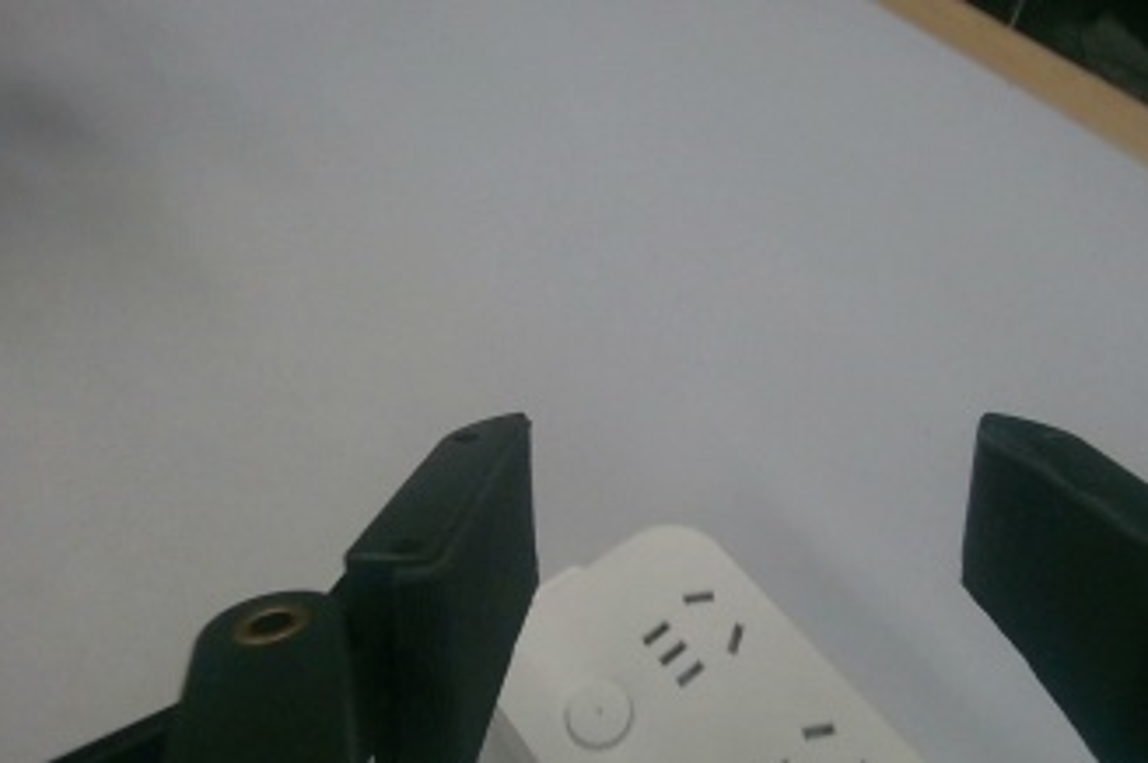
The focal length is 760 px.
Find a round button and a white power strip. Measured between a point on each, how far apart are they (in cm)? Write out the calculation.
Round button: pixel (600, 708), depth ≈ 17.1 cm
White power strip: pixel (687, 726), depth ≈ 17.2 cm
Gap in the image plane ≈ 2.0 cm
Depth gap = 17.2 - 17.1 = 0.1 cm
Total distance = sqrt(gap in the image plane^2 + depth gap^2) = sqrt(2.0^2 + 0.1^2) = 2.0 cm
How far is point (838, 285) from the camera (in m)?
0.315
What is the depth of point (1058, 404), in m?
0.288
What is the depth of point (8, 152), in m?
0.311
